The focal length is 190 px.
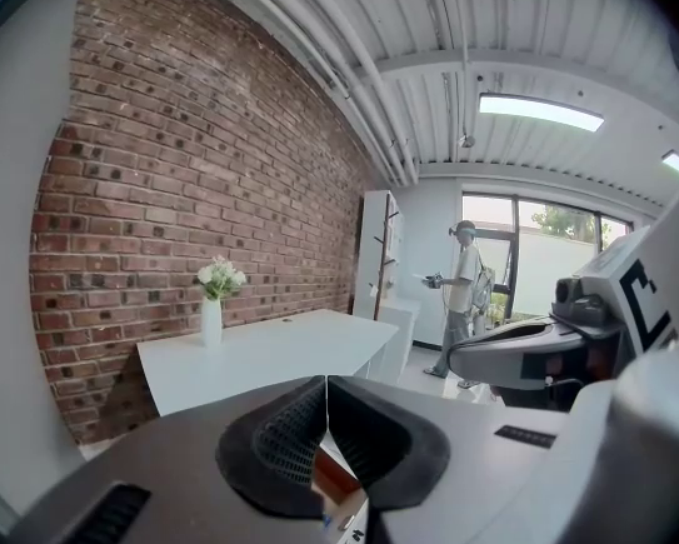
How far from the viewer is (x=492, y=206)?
2552mm

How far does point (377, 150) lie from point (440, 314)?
2.376 meters

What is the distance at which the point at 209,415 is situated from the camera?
5.2cm

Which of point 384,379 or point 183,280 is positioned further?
point 384,379

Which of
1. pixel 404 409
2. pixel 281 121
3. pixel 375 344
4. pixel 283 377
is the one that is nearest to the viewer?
pixel 404 409

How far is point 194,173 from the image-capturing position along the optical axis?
0.586 meters

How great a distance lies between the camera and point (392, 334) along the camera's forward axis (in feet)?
3.318

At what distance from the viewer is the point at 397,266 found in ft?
8.298

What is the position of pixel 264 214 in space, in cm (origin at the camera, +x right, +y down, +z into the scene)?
(-38.6, -30.4, 92.4)

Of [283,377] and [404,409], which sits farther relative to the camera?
[283,377]

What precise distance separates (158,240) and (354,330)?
98.6 centimetres

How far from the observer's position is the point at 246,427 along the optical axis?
1.97 inches

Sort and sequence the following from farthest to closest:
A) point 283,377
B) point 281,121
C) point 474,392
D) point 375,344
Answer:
point 474,392, point 281,121, point 375,344, point 283,377

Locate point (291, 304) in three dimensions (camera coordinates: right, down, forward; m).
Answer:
(-0.306, 0.209, 1.179)

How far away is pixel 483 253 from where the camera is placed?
261.7 centimetres

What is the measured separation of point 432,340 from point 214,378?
9.622 feet

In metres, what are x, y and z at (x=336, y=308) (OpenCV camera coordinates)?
(-0.022, 0.338, 1.734)

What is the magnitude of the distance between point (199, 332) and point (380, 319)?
146.1 centimetres

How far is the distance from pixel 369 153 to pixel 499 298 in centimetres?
281.4

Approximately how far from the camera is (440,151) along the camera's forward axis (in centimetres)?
237.3

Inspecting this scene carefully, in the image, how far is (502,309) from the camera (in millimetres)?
2433

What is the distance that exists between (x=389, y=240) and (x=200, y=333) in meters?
1.779

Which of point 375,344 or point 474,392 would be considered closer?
point 375,344
